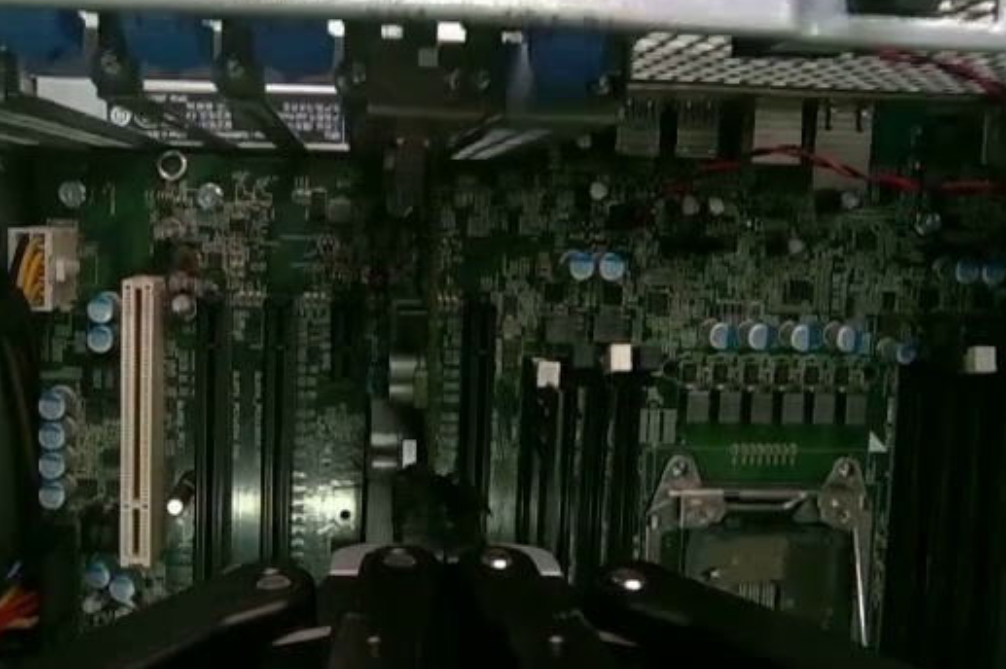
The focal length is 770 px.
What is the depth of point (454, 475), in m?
0.239
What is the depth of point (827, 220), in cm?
24.3
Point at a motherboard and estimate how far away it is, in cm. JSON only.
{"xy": [645, 358], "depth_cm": 22.5}
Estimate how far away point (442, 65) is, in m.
0.126
